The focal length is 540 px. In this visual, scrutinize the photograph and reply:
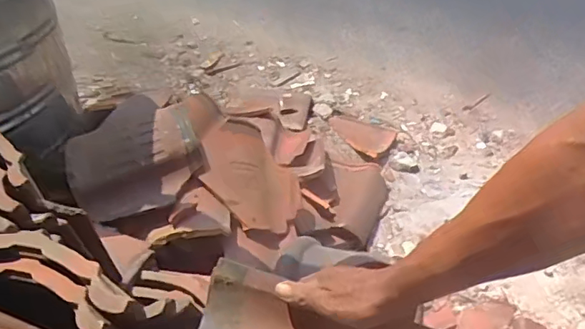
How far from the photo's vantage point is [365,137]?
75.92 inches

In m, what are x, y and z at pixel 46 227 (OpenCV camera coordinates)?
(-0.374, 0.096, 0.818)

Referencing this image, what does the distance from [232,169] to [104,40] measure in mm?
1619

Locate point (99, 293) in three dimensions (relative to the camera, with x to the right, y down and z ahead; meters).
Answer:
(-0.218, 0.145, 0.605)

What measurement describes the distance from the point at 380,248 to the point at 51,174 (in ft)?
3.068

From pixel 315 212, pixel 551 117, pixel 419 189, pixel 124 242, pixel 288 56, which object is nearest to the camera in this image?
pixel 124 242

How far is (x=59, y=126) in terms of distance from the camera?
149.1cm

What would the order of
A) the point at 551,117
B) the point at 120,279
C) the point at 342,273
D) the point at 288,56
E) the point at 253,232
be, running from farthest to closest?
1. the point at 288,56
2. the point at 551,117
3. the point at 253,232
4. the point at 120,279
5. the point at 342,273

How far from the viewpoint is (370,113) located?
2.111 m

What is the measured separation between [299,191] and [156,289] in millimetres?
556

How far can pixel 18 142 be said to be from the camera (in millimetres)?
1395

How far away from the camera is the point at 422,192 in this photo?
5.647ft

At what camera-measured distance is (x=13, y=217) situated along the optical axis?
78.1 centimetres

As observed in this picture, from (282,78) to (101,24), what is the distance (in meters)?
1.046

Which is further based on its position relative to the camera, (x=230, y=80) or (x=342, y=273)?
(x=230, y=80)

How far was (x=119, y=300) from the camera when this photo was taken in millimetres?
590

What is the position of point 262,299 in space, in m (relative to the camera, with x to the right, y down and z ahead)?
(-0.035, 0.154, 0.615)

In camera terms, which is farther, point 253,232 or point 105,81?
point 105,81

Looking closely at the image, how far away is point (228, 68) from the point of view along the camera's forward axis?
235.4 centimetres

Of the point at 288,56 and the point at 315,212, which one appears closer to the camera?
the point at 315,212

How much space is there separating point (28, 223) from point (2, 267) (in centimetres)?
12.9

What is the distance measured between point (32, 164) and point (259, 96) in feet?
3.001

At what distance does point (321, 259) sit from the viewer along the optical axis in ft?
4.063
